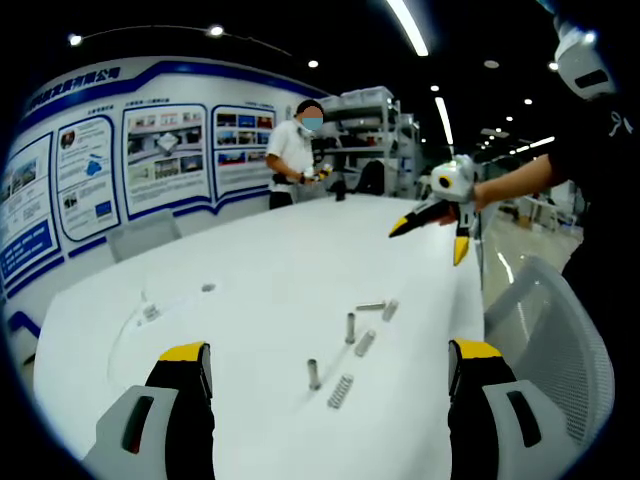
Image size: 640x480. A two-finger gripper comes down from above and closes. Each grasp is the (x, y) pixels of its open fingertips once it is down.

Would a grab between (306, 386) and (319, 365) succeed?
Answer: Yes

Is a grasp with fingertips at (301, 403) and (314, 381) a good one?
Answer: No

